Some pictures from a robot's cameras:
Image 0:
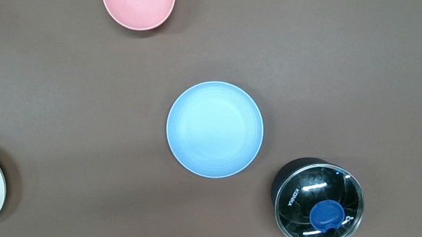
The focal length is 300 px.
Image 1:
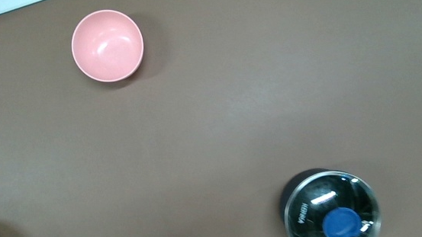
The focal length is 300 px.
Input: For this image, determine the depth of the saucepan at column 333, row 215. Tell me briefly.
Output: Roughly 0.512 m.
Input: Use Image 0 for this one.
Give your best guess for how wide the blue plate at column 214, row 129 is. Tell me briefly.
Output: Just about 0.200 m.
